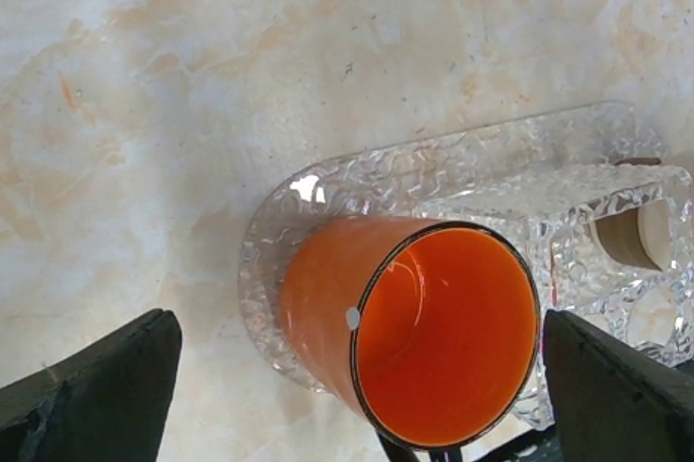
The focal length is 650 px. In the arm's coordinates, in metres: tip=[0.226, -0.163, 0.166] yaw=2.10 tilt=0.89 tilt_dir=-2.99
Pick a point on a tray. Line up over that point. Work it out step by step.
Tray: pixel (261, 252)
Going straight down, the gripper lands at: (210, 267)
Offset right in the picture ~ 0.024 m
Offset up in the picture ~ 0.006 m
Picture right, in the arm's axes = (cos(yaw), sin(yaw)) = (cos(2.10), sin(2.10)) = (-0.505, 0.863)
Picture up, in the arm's axes = (-sin(yaw), cos(yaw)) = (-0.863, -0.505)
Move = offset right * picture right + offset up * picture up = 0.024 * (-0.505, 0.863) + 0.006 * (-0.863, -0.505) = (-0.017, 0.018) m
Target = tip + move = (0.226, -0.163) + (-0.017, 0.018) = (0.209, -0.145) m
Distance to move = sqrt((-0.017)**2 + 0.018**2) = 0.025 m
Lined up before moving (within 0.02 m)? 0.025 >= 0.02, so no
